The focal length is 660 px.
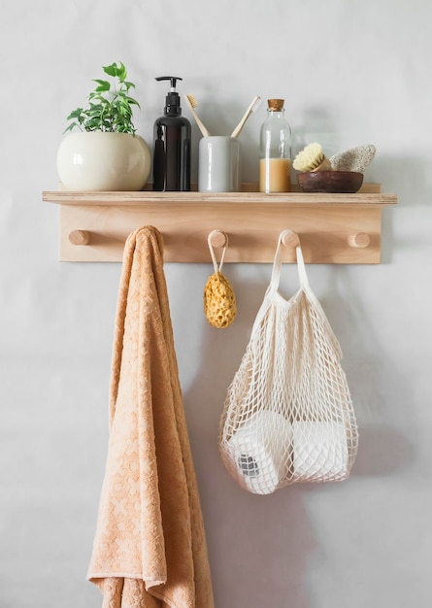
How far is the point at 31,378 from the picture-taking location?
3.97 feet

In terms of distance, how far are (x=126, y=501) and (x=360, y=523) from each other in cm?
46

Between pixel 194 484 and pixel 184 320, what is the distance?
11.4 inches

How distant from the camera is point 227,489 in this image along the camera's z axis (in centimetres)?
122

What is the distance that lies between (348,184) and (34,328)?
2.01 feet

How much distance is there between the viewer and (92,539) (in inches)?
47.8

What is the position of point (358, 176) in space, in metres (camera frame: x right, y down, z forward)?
(0.23, -0.21, 1.08)

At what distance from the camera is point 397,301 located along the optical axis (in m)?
1.21

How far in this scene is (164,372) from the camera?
1.07 m

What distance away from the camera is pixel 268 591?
1.22 metres

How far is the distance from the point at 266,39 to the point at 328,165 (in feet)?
0.90

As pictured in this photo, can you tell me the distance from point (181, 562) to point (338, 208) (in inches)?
25.6

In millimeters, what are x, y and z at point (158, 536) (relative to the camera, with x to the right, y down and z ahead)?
(-85, 347, 990)

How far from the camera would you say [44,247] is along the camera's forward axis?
3.94ft

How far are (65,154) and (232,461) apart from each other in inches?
22.6

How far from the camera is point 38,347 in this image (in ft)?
3.97

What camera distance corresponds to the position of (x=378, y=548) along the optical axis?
1229 mm

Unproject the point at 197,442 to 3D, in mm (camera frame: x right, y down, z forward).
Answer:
(-34, 253, 1212)
